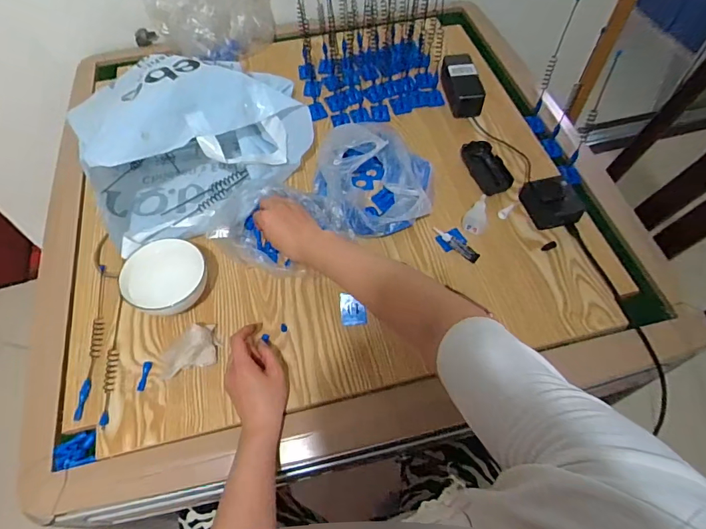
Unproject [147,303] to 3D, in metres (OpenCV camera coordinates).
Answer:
(-0.279, 0.053, 0.606)

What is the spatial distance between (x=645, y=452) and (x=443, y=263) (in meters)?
0.441

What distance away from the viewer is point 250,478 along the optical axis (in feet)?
1.573

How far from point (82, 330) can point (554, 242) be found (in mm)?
708

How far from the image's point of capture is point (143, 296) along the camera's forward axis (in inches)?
23.90

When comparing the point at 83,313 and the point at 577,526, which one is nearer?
the point at 577,526

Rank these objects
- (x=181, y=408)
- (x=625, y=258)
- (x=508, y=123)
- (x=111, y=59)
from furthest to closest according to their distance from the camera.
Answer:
1. (x=111, y=59)
2. (x=508, y=123)
3. (x=625, y=258)
4. (x=181, y=408)

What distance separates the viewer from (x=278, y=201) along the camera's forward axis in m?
0.627

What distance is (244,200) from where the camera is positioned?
2.276 ft

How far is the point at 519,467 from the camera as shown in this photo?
29.5 cm

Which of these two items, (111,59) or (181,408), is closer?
(181,408)

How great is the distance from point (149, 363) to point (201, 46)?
68.4cm

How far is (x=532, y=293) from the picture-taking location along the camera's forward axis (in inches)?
25.97

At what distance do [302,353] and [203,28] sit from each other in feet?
2.262

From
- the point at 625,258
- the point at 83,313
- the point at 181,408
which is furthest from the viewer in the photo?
the point at 625,258

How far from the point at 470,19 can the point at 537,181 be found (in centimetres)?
50.2

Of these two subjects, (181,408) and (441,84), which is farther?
(441,84)

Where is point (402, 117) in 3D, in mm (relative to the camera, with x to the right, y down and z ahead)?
(96, -285, 867)

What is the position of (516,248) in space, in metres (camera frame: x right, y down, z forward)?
(0.258, -0.025, 0.703)

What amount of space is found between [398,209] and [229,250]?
0.262m

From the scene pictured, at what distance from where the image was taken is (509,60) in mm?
926

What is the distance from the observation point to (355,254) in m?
0.521

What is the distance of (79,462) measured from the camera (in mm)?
548
